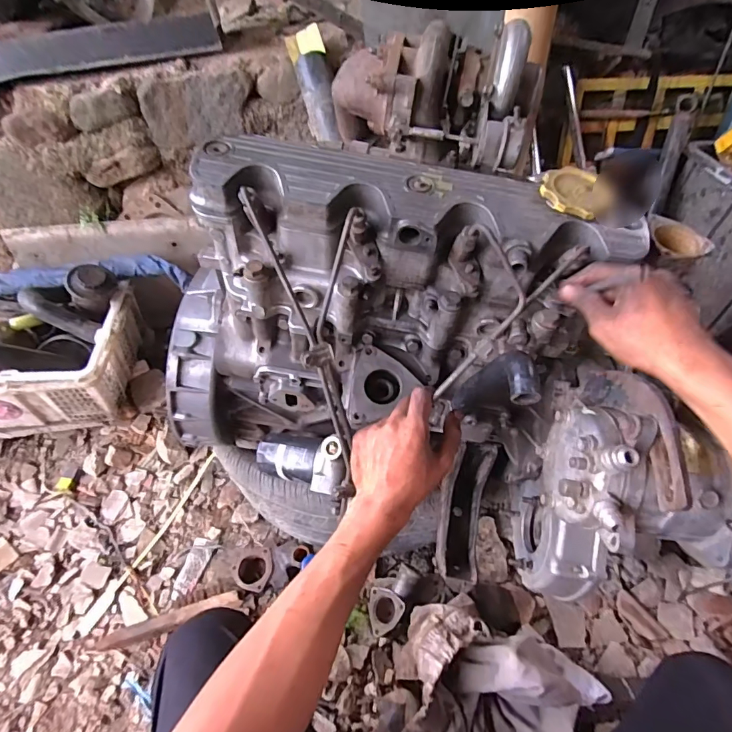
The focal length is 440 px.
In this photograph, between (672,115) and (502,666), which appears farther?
(672,115)

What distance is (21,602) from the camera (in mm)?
827

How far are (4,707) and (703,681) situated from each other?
1.003 metres

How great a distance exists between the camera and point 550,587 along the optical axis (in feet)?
1.815

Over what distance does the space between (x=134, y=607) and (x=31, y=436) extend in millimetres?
514

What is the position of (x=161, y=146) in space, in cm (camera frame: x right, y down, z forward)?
(-46.6, -50.0, 101.2)

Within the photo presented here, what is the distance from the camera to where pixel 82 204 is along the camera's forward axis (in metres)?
1.043

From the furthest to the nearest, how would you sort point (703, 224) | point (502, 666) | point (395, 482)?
point (703, 224)
point (502, 666)
point (395, 482)

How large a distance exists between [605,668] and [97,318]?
3.973 ft

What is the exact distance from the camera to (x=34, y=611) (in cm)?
82.1

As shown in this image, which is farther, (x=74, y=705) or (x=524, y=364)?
(x=74, y=705)

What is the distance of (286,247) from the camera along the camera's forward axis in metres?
0.500

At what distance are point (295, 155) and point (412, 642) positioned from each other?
66.7cm

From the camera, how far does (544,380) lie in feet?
1.921

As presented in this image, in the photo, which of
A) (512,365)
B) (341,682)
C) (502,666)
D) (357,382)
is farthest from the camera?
(341,682)

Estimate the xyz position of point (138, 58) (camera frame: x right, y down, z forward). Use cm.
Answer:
(-48.9, -66.1, 95.6)

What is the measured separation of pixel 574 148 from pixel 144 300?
111.0cm

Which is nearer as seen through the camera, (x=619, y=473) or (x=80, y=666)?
(x=619, y=473)

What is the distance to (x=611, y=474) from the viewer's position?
0.380 metres

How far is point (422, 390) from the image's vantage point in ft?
1.454

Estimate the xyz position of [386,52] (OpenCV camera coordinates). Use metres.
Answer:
(0.024, -0.371, 0.526)

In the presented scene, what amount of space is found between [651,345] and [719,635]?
0.710 metres

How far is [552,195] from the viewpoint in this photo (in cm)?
45.5
